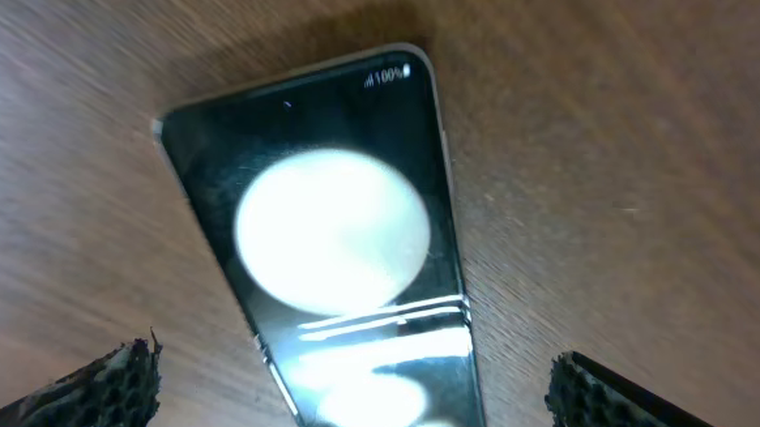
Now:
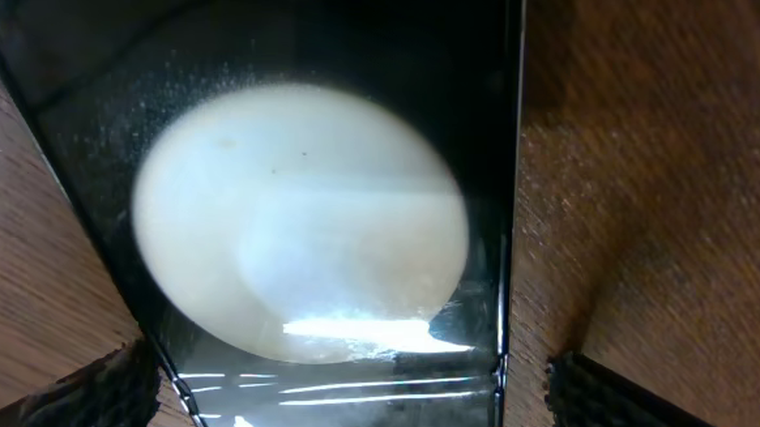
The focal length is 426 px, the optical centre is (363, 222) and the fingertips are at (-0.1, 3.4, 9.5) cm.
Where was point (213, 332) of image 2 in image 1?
[279, 297]
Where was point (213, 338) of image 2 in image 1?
[280, 303]
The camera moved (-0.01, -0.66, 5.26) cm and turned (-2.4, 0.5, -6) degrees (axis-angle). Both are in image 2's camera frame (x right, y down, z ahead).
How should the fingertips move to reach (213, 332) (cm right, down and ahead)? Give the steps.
Same point in image 1: (279, 297)
Lens distortion: small
Corrected for the turn = (279, 297) rotated by (2.4, -0.5, 6) degrees = (269, 270)
Shift in y = 270 - 332 = -62 px
Pixels from centre = 270 - 222 = 48 px
Depth = (focal length * move down - pixels from centre * move ahead) / shift = (426 * (-0.66) - 48 * 5.26) / (-62) = (-281.16 - 252.48) / (-62) = -533.64 / (-62) = 8.6 cm
Right of the camera = (x - centre x) * depth / focal length = (213 - 363) * 8.6 / 426 = -3.0 cm
Down from the camera = (y - centre y) * depth / focal length = (332 - 222) * 8.6 / 426 = 2.2 cm
Offset = (right, down, depth) - fingertips = (-3.0, 2.2, 8.6) - (-0.1, 3.4, 9.5) = (-2.9, -1.2, -0.9) cm
Between the fingers? maybe
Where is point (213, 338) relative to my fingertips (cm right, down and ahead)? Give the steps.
Same point in image 1: (280, 303)
Lens distortion: small
Corrected for the turn = (280, 303) rotated by (2.4, -0.5, 6) degrees = (270, 276)
Shift in y = 276 - 338 = -62 px
Pixels from centre = 276 - 222 = 54 px
Depth = (focal length * move down - pixels from centre * move ahead) / shift = (426 * (-0.66) - 54 * 5.26) / (-62) = (-281.16 - 284.04) / (-62) = -565.2 / (-62) = 9.1 cm
Right of the camera = (x - centre x) * depth / focal length = (213 - 363) * 9.1 / 426 = -3.2 cm
Down from the camera = (y - centre y) * depth / focal length = (338 - 222) * 9.1 / 426 = 2.5 cm
Offset = (right, down, depth) - fingertips = (-3.2, 2.5, 9.1) - (-0.1, 3.4, 9.5) = (-3.1, -0.9, -0.4) cm
Between the fingers? maybe
